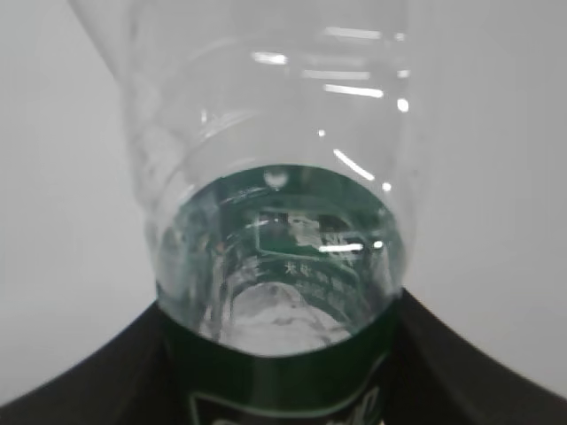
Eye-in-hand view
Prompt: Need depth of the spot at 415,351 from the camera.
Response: 0.081m

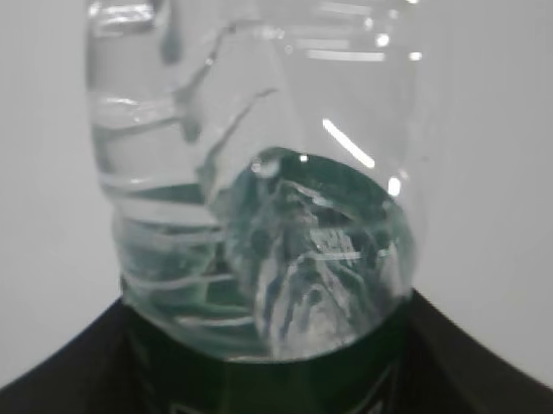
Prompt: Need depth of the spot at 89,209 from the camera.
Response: 0.354m

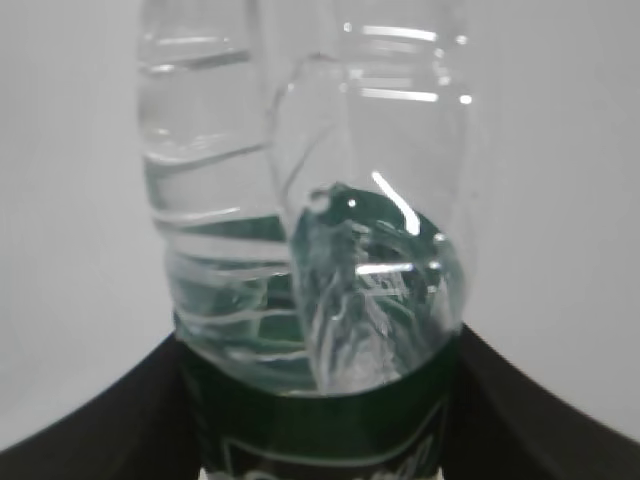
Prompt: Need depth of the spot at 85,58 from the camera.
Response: 0.327m

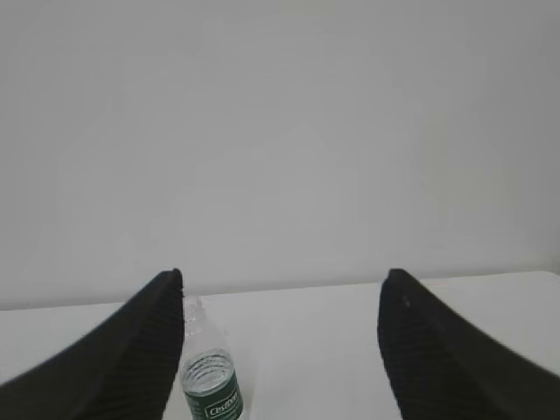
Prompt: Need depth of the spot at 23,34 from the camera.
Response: 0.580m

